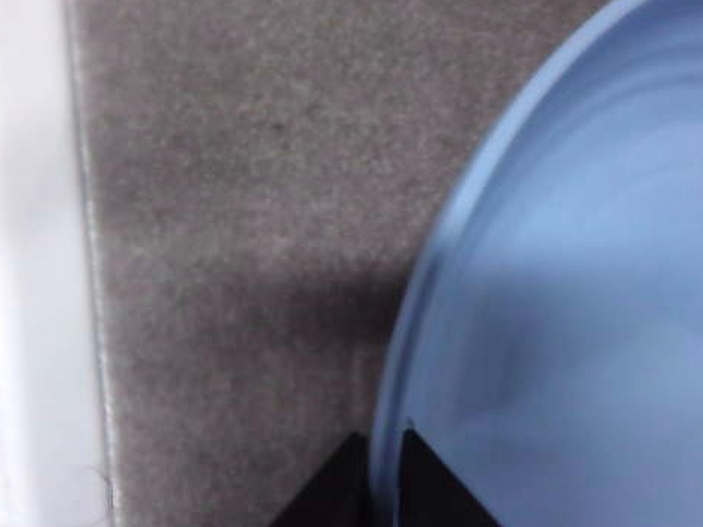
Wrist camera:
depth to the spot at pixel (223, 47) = 13.8 centimetres
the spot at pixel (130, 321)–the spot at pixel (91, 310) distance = 0.7 centimetres
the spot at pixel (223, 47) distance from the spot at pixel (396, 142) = 4.0 centimetres
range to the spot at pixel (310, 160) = 14.3 centimetres
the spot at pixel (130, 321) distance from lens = 13.5 centimetres
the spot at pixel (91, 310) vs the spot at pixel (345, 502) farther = the spot at pixel (91, 310)
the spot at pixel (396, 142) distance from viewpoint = 14.7 centimetres
